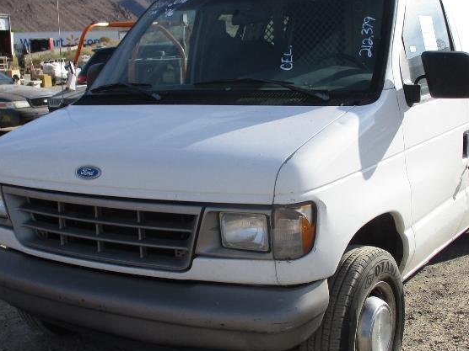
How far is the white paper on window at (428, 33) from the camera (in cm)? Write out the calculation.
Edge pixels: (425, 15), (431, 51)
Physical span ≈ 21.4 cm
Apparent span = √((431 − 425)² + (51 − 15)²) = 36 px
Focal length ≈ 670 px
Depth = focal length × physical span ÷ apparent span = 670 × 21.4 ÷ 36 = 398.3 cm
